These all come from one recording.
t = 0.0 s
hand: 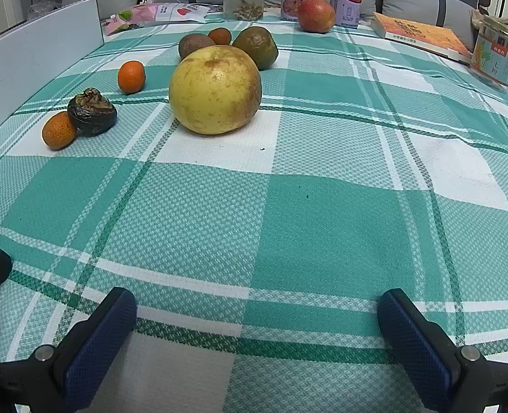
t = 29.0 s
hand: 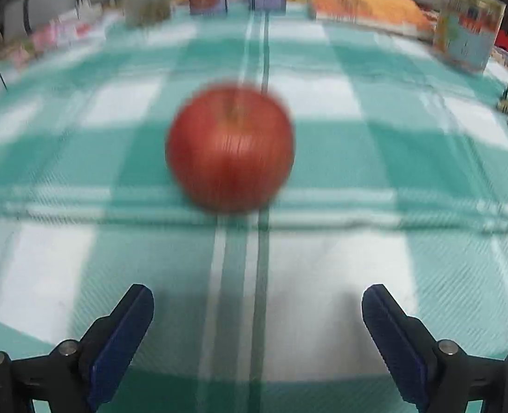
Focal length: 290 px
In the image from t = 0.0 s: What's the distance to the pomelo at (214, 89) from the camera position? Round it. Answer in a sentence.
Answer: It's 0.16 m away.
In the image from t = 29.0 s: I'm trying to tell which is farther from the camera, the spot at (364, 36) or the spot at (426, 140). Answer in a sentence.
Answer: The spot at (364, 36) is deeper.
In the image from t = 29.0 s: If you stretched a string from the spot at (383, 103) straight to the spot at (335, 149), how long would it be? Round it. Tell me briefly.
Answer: ~0.08 m
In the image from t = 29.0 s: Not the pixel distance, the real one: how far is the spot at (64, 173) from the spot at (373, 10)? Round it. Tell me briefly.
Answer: Somewhere around 0.47 m.
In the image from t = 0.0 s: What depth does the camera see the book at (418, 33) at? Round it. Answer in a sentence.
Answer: I'd say 0.43 m.
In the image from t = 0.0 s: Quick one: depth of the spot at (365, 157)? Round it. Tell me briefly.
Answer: Approximately 0.17 m.
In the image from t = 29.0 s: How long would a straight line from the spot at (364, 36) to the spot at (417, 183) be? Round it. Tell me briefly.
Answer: Straight line: 0.27 m.
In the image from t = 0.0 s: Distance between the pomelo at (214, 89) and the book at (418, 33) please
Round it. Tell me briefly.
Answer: Straight line: 0.53 m.
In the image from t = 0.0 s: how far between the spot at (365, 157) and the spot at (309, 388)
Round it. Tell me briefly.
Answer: Roughly 0.14 m.
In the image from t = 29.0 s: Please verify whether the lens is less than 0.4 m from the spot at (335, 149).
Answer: yes
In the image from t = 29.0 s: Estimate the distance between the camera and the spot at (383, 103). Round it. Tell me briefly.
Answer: Roughly 0.22 m from the viewpoint.
